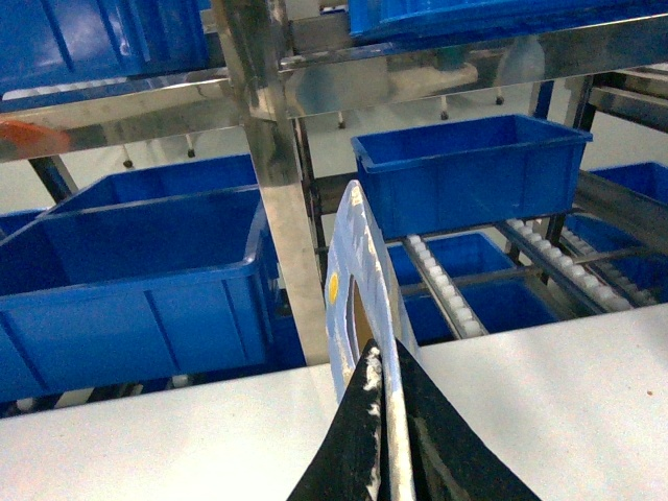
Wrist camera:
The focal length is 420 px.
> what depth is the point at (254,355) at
58.5 cm
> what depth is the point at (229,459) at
43.7 cm
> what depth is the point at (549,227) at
124.0 cm
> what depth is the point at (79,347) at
55.4 cm
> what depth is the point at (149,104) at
31.2 cm
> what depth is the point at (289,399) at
48.0 cm
